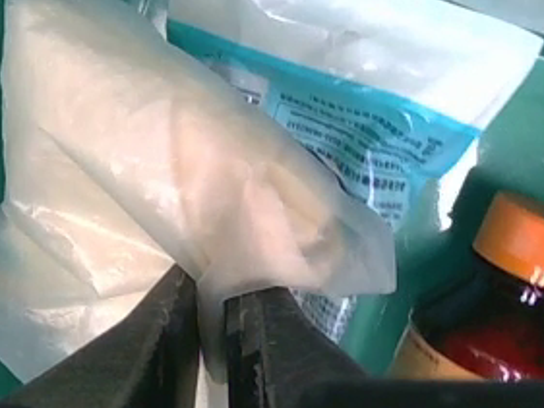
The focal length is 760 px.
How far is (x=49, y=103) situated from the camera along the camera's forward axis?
0.134m

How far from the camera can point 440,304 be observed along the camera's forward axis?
7.88 inches

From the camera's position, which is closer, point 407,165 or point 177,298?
point 177,298

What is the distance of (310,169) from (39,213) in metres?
0.053

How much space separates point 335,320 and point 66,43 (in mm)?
107

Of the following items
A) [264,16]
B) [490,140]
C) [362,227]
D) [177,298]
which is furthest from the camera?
[490,140]

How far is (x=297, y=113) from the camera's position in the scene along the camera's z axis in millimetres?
194

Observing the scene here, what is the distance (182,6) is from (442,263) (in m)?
0.106

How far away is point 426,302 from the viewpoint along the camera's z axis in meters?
0.204

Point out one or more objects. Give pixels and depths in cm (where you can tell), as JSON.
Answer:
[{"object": "white plastic pouch", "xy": [103, 188], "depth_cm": 13.5}, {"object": "clear blue-printed pouch", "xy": [382, 84]}, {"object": "orange cap", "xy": [537, 242], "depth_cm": 18.8}]

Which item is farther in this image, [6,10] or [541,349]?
[541,349]

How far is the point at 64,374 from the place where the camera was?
0.086 meters

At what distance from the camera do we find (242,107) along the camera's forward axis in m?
0.136

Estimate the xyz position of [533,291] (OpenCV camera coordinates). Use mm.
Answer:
(65, 22, 192)

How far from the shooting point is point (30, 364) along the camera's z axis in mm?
162

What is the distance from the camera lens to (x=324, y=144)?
0.634 ft

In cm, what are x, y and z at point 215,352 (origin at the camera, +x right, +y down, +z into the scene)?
(-1.0, 2.7, 14.1)

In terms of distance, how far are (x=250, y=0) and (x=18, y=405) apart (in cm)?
13.3
